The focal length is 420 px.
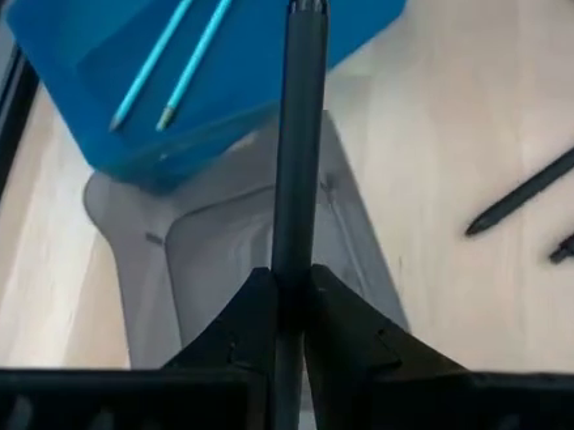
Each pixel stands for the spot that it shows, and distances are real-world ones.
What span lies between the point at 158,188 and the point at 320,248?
12.5 centimetres

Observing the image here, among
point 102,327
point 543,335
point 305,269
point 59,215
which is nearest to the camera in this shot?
point 305,269

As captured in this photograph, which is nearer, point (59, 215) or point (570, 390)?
point (570, 390)

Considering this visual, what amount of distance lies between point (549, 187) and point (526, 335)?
0.287ft

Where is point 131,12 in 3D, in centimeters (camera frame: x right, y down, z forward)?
(-13.6, -17.7, 35.7)

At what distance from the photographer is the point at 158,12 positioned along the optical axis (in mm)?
358

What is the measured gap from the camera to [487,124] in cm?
27.9

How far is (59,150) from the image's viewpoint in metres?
0.34

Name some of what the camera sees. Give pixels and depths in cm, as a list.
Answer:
- black stick (296, 130): 9.5 cm

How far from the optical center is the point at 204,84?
1.069ft

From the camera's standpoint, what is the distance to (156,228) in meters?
0.30

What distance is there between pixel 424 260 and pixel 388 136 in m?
0.09

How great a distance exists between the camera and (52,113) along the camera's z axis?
1.143ft

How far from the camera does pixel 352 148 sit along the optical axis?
11.42 inches

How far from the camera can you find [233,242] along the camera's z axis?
11.15 inches

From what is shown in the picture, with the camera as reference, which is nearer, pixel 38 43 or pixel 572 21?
pixel 572 21

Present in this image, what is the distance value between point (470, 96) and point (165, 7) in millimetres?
258

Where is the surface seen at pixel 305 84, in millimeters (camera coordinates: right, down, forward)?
(4, -29, 94)
